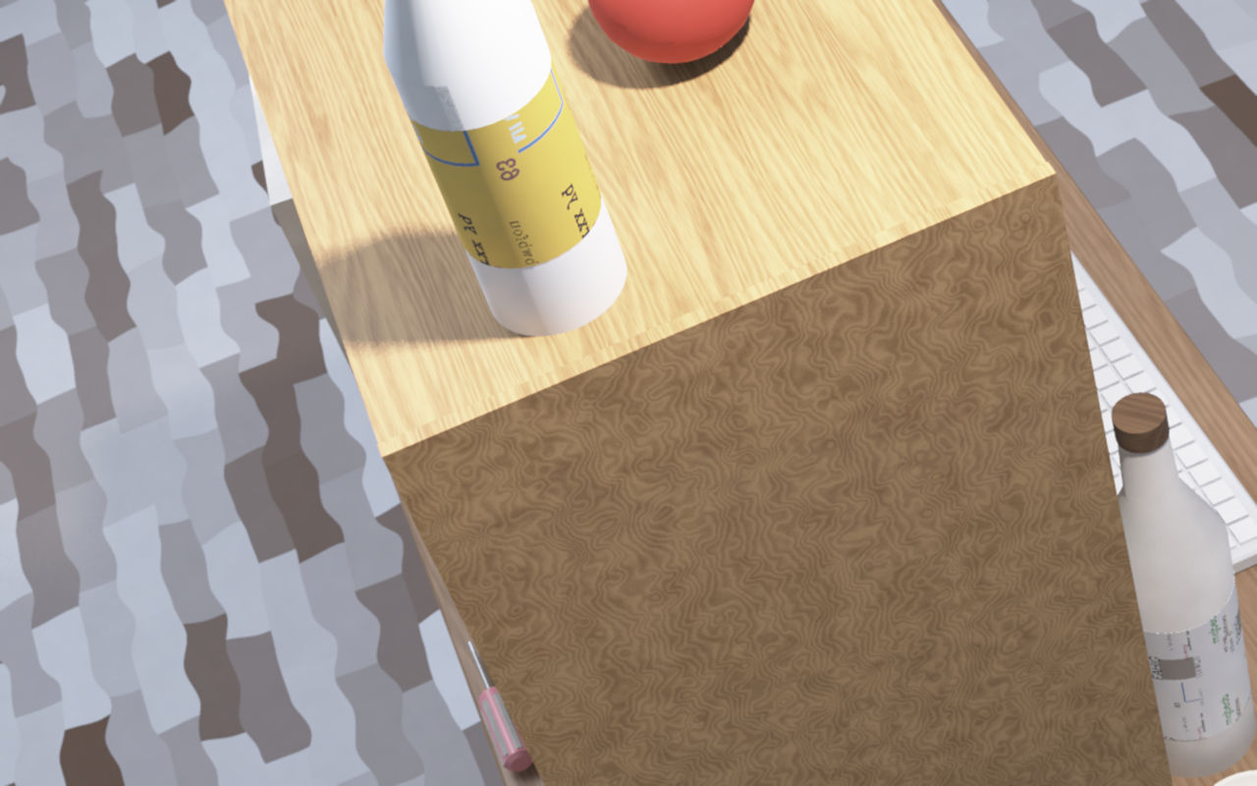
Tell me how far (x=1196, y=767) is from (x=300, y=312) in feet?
6.953

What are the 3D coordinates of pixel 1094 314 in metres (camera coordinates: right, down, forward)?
(0.335, -0.056, 1.876)

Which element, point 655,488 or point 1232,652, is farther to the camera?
point 1232,652

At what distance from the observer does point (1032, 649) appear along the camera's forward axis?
125.9cm

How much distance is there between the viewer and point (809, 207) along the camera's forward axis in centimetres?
108.2

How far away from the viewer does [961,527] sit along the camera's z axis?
118.4 centimetres

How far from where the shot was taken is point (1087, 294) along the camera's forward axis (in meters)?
1.891

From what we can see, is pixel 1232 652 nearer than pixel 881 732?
No

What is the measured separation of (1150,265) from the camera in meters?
3.199

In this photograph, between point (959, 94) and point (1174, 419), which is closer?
point (959, 94)

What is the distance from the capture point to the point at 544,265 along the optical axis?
3.418ft

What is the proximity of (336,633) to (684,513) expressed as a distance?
81.24 inches

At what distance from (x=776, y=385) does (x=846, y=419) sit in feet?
0.141

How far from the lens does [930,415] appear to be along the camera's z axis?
1129 millimetres

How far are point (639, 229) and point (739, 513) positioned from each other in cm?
13.3

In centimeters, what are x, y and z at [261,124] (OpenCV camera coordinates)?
(-24.6, -18.0, 175.3)

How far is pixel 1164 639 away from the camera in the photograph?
151.7cm
